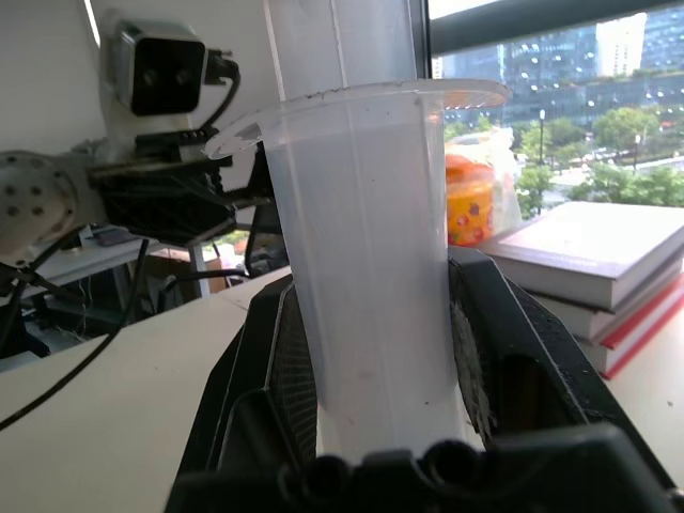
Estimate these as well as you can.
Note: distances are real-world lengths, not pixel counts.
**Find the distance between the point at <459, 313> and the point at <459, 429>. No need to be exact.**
3cm.

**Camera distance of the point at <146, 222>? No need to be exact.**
24cm.

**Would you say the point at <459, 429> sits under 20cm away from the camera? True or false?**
True.

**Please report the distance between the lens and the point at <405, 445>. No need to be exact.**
9cm.

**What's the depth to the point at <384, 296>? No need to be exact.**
8cm.

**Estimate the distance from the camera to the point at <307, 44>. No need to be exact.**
8cm.

